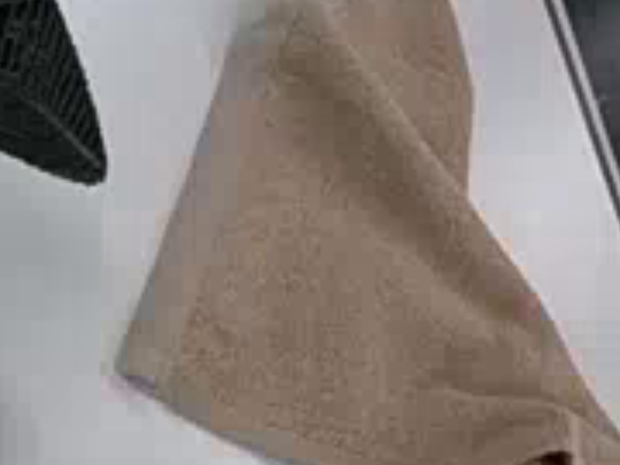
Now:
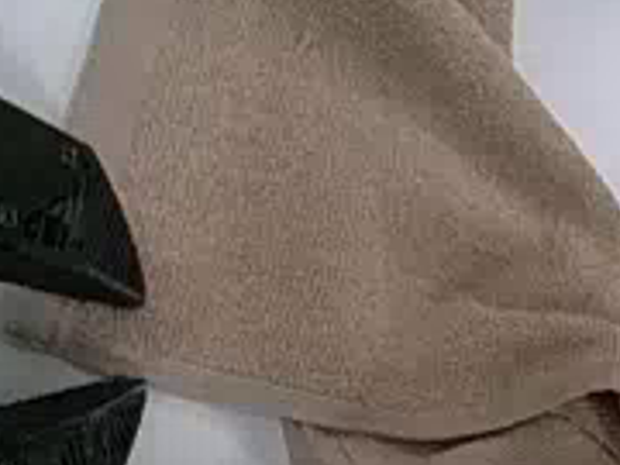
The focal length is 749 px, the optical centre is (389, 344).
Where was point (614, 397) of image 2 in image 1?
[561, 458]
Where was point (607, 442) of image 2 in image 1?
out of view
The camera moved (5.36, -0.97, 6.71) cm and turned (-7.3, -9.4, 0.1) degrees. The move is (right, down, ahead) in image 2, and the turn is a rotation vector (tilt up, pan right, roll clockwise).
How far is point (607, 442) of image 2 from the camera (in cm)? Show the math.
Same point in image 1: out of view, so can't triangulate
Depth ≈ 26.2 cm
